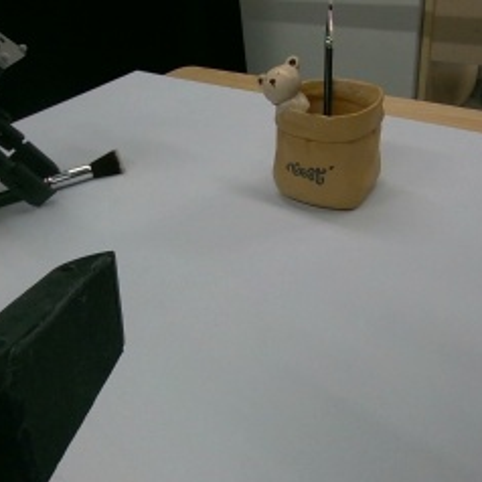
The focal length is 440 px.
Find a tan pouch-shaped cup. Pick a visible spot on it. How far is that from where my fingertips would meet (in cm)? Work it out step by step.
Where the fingertips would meet: at (305, 268), depth: about 11.2 cm
Tan pouch-shaped cup: at (325, 148), depth: about 30.4 cm
Ahead = object depth - fingertip depth = 30.4 - 11.2 = 19.2 cm
Right of the fingertips: about 2.9 cm
Down from the fingertips: about -7.1 cm
Total distance = sqrt(ahead^2 + right^2 + down^2) = sqrt(19.2^2 + 2.9^2 + (-7.1)^2) = 20.7 cm
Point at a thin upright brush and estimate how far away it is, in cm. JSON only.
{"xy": [329, 49], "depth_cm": 33.7}
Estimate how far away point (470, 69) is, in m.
1.812
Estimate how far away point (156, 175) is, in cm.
41.5
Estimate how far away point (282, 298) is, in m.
0.272
